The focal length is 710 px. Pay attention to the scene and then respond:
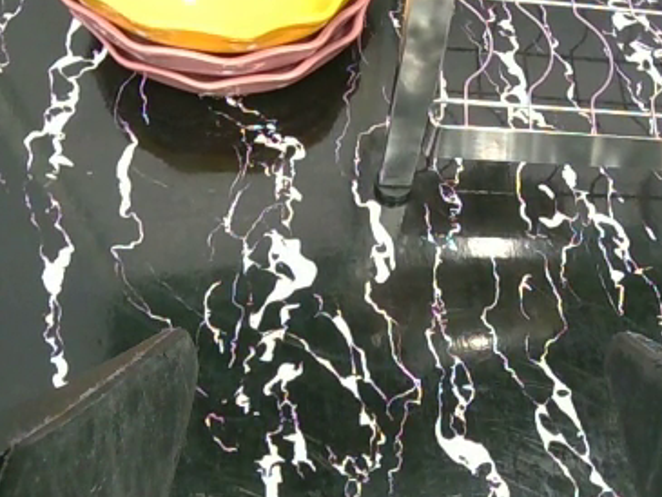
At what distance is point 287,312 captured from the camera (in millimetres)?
395

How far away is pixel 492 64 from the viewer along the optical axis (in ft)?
1.546

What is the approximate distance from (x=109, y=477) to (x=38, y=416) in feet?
0.054

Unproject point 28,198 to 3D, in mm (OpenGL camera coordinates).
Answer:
(-169, 28, -420)

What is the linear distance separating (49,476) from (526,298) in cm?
34.2

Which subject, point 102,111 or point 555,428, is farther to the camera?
point 102,111

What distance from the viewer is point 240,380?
37.9 cm

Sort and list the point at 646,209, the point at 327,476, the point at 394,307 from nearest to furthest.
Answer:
the point at 327,476 → the point at 394,307 → the point at 646,209

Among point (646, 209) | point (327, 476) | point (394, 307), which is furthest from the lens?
point (646, 209)

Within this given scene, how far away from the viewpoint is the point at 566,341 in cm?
39.0

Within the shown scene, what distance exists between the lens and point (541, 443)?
0.366m

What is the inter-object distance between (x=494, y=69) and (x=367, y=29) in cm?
9.0

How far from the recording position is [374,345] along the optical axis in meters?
0.387

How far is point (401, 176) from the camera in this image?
0.409 meters

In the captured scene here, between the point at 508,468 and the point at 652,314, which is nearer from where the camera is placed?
the point at 508,468

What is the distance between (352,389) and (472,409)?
65mm

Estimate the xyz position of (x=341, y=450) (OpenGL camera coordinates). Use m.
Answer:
(0.006, -0.104, -0.364)

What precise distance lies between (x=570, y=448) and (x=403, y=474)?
9.1 cm

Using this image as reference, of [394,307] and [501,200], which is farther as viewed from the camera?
[501,200]

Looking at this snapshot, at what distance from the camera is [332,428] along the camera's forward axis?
369 millimetres

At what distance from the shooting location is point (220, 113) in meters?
0.448

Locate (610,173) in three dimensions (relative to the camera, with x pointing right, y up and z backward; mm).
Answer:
(179, 49, -437)

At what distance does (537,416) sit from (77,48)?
0.358 metres
